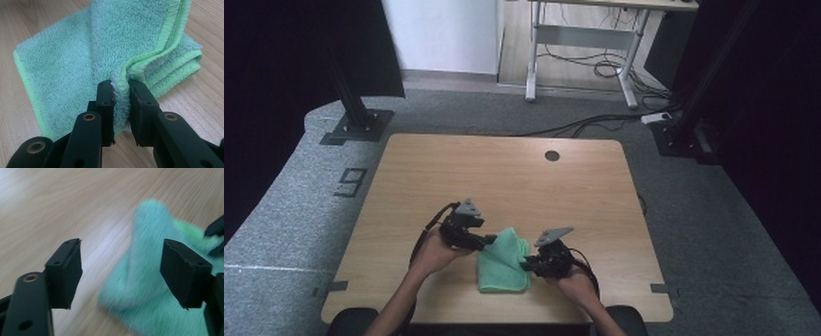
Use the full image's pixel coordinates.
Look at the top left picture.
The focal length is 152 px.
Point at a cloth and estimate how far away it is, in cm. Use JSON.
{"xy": [74, 70], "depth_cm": 13.2}
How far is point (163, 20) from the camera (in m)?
0.099
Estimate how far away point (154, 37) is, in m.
0.102
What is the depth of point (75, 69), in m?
0.132
